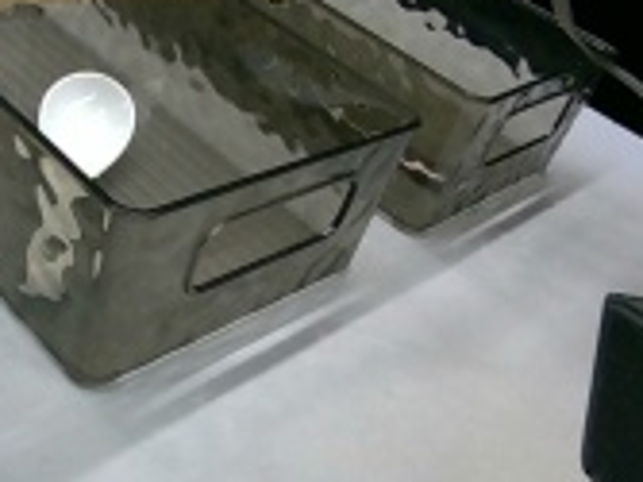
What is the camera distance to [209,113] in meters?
0.410

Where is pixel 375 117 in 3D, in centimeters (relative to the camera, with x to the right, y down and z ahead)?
(2.1, -5.0, 35.1)

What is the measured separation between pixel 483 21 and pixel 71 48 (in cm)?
24.6

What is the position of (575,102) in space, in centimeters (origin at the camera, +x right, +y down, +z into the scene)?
(13.5, -7.4, 47.9)

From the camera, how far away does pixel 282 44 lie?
37.0 centimetres

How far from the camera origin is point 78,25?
45.8 centimetres

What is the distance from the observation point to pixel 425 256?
1.327 ft

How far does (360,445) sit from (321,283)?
0.281ft

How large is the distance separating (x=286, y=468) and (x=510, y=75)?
0.324 metres

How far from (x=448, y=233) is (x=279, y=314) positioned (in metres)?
0.125

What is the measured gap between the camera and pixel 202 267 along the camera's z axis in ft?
1.114

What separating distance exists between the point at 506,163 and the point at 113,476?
0.275 m

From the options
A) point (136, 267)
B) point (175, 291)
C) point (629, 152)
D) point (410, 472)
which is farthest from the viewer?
point (629, 152)

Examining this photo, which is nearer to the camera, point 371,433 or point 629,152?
point 371,433

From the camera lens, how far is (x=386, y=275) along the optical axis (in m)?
0.383

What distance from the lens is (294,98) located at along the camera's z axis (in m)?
0.375

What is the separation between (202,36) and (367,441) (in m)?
0.210

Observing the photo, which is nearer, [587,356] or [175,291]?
[175,291]

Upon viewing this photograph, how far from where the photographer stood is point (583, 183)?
52.1cm

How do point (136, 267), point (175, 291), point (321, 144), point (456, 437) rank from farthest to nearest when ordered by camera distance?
point (321, 144) > point (456, 437) > point (175, 291) > point (136, 267)

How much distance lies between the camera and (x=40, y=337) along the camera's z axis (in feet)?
0.914

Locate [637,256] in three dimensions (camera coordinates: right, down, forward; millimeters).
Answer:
(166, 9, 470)

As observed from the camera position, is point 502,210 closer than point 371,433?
No
